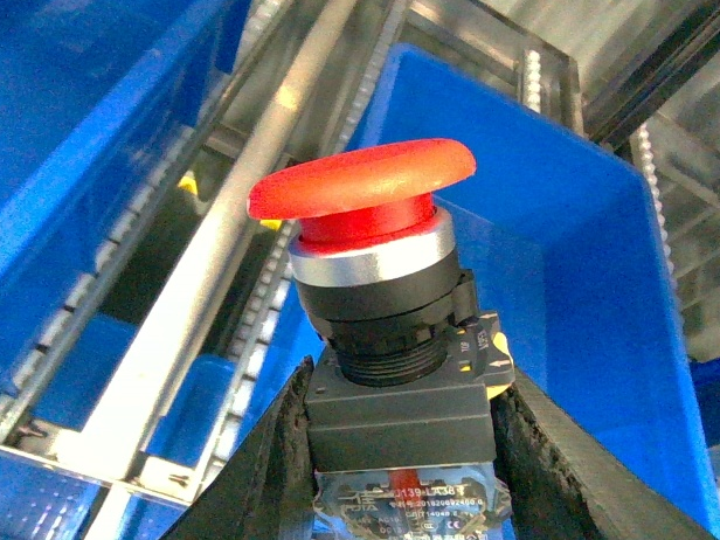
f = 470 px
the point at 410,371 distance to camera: 0.077 metres.
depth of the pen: Not in view.
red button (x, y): 361,187
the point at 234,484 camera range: 0.068 metres.
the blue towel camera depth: Not in the image.
